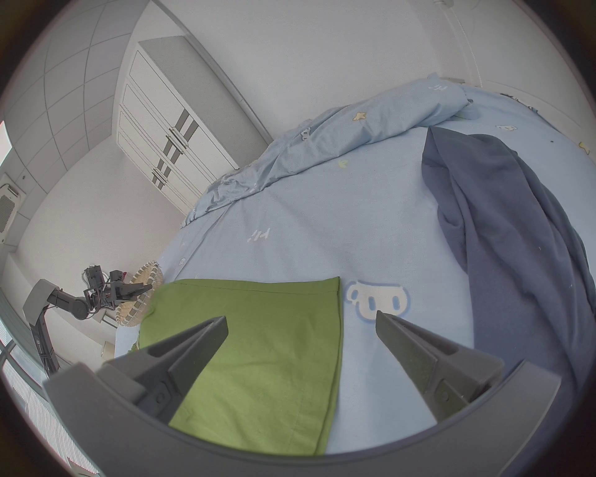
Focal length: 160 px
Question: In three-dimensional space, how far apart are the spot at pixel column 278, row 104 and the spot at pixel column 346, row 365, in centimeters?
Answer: The distance is about 161.7 cm.

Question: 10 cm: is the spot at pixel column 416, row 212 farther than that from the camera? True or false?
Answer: True.

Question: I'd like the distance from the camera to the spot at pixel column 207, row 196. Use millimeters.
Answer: It's about 778 mm away.

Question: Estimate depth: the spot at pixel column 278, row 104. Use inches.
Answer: 44.2 in, roughly.

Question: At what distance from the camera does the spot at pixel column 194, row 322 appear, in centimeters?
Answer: Around 21.0 cm.

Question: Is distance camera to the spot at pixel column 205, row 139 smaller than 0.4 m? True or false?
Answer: False.

